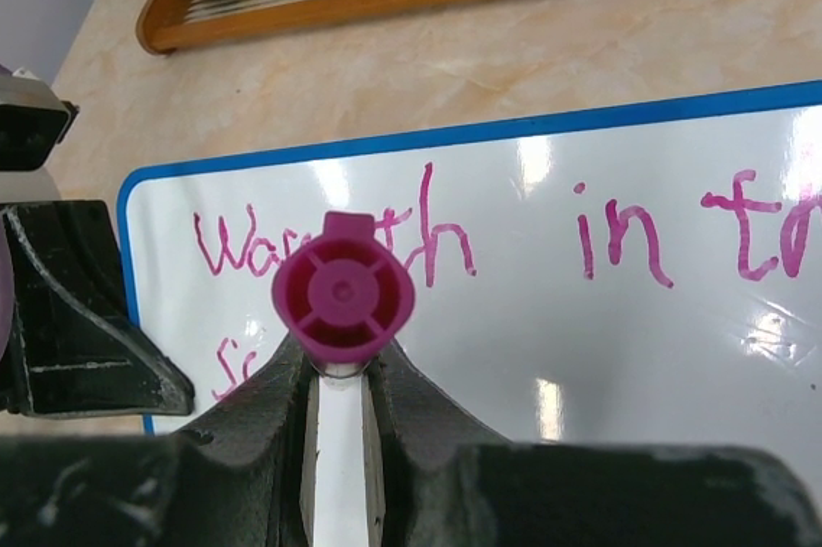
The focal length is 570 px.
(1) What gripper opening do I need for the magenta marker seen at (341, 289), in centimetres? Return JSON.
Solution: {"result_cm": 1.8}
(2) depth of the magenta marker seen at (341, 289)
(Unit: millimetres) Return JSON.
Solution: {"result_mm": 77}
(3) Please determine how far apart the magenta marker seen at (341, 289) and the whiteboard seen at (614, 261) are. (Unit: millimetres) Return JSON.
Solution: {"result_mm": 109}
